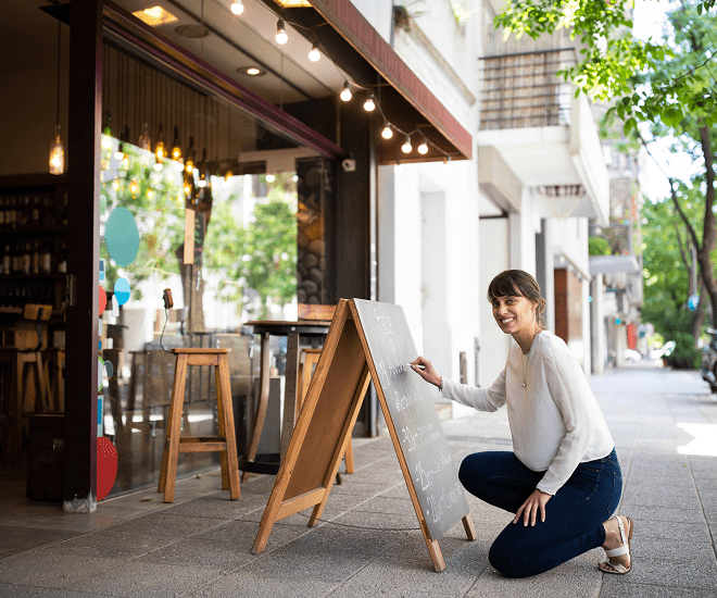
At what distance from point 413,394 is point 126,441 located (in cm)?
233

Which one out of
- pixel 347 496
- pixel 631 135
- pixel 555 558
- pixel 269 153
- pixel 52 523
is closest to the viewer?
pixel 555 558

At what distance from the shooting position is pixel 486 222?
14578 mm

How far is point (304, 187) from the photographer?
7910mm

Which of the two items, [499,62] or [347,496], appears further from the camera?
[499,62]

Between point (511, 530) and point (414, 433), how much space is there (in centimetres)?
64

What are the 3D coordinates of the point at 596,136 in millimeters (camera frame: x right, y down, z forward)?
(4717, -3213, 15047)

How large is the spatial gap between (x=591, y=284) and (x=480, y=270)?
18263mm

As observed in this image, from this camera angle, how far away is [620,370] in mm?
32094

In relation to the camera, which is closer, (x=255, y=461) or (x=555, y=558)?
(x=555, y=558)

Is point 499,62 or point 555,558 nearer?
point 555,558

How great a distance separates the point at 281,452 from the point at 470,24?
898 centimetres

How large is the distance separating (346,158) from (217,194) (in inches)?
83.9

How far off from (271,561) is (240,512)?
1056 mm

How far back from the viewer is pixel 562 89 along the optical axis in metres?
11.7

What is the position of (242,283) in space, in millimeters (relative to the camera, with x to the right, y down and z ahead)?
(-1027, -140, 6754)

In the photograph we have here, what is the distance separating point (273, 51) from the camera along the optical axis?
7.00 metres

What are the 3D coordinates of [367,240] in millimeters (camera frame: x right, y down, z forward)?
(98, -618, 8094)

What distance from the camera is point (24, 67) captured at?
7.65m

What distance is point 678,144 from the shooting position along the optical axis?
18156 mm

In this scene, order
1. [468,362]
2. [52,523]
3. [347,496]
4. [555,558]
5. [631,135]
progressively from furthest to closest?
[631,135]
[468,362]
[347,496]
[52,523]
[555,558]

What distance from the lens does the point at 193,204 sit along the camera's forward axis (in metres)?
6.14

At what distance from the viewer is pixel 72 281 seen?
4559 mm
